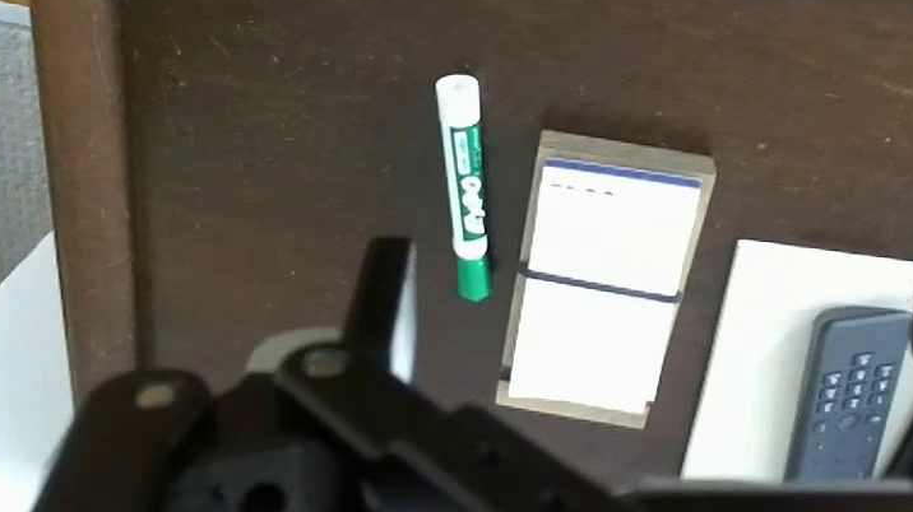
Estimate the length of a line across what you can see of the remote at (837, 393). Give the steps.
Real size ≈ 4.5 cm
Edges: (805, 387), (891, 405)
Size in the image = √((891 − 805)² + (405 − 387)²) = 88 px
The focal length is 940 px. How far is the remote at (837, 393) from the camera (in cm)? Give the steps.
Distance from the camera = focal length × real size ÷ size in the image = 940 × 4.5 ÷ 88 = 48.1 cm
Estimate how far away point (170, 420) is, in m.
0.10
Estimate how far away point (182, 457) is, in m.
0.10
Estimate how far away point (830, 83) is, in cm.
40.5
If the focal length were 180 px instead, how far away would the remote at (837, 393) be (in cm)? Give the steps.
Distance from the camera = focal length × real size ÷ size in the image = 180 × 4.5 ÷ 88 = 9.2 cm
